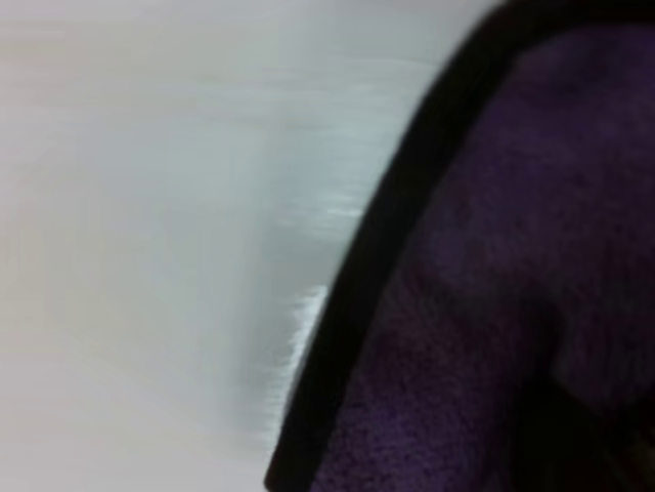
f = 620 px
What depth does the camera see pixel (x=534, y=369) at?
Answer: 11.4cm.
How far into the scene is pixel (x=265, y=335), counting from the camera?
Answer: 12.9cm.
quick q: pixel (x=54, y=23) farther from cam than pixel (x=101, y=359)?
Answer: No.
Guess how far pixel (x=630, y=450) is from the lens.
Answer: 11.2cm.
How far is pixel (x=512, y=28) from me, looking through this camera?
Answer: 10.5cm.
Looking at this photo, what's the depth of pixel (x=409, y=231)?
Answer: 11.3cm.
